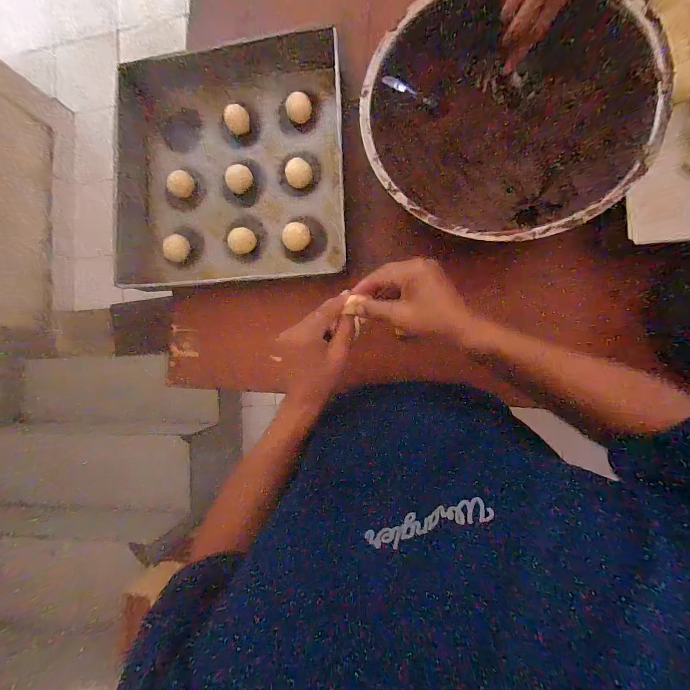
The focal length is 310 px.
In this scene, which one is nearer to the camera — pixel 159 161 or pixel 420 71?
pixel 420 71

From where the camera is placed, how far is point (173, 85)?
559 mm

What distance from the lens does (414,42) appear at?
0.42m

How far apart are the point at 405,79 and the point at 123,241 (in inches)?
21.00

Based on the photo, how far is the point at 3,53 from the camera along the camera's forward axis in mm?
1529

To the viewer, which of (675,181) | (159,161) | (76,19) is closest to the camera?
(675,181)

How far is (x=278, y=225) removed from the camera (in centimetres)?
55.8

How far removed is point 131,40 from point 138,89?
1.62 metres

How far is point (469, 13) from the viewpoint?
0.39 metres

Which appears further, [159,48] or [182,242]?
[159,48]

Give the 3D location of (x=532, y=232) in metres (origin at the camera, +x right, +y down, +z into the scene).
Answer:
(0.229, -0.137, 0.377)

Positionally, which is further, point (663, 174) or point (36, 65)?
point (36, 65)

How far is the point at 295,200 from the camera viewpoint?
566 millimetres

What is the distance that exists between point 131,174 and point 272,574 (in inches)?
26.56

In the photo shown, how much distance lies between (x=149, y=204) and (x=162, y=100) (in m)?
0.19

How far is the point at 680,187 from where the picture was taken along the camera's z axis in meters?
0.47

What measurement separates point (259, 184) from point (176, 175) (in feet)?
0.51

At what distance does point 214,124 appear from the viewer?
0.59 meters

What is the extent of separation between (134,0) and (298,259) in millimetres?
2083

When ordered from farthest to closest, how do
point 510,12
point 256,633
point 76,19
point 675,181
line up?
point 76,19 → point 675,181 → point 510,12 → point 256,633

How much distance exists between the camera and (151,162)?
579 millimetres

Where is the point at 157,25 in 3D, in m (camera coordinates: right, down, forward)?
(-0.958, -1.629, 1.577)

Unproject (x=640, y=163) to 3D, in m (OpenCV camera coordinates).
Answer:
(0.347, -0.213, 0.363)
